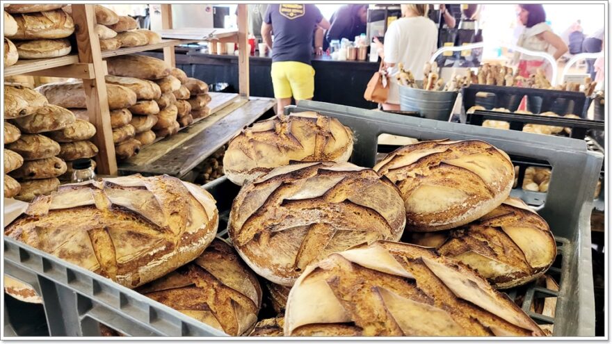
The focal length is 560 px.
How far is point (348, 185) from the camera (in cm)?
144.1
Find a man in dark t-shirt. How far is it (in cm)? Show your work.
Pixel: (292, 49)
Edge pixels: (281, 112), (292, 3)
Size in the image = √((292 - 281)² + (112 - 3)²) = 110 px
Actual size ≈ 85.6 cm
Distance = focal length · actual size / size in the image = 560 · 85.6 / 110 = 435.8 cm
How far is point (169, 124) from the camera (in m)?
2.930
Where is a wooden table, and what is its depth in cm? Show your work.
Pixel: (199, 137)
Edge pixels: (119, 174), (272, 99)
Size in the image = √((272 - 119)² + (174 - 99)²) = 170 px
Actual size ≈ 91.4 cm
Distance = focal length · actual size / size in the image = 560 · 91.4 / 170 = 301.1 cm
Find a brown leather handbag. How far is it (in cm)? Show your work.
Pixel: (377, 87)
Edge pixels: (374, 101), (382, 61)
Size in the image = √((382 - 374)² + (101 - 61)²) = 41 px
Actual size ≈ 27.8 cm
Distance = focal length · actual size / size in the image = 560 · 27.8 / 41 = 379.7 cm
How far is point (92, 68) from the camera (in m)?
2.343
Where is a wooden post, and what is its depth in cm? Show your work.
Pixel: (94, 86)
Edge pixels: (82, 4), (108, 174)
Size in the image = √((108 - 82)² + (174 - 4)²) = 172 px
Actual size ≈ 73.4 cm
Distance = focal length · actual size / size in the image = 560 · 73.4 / 172 = 239.0 cm
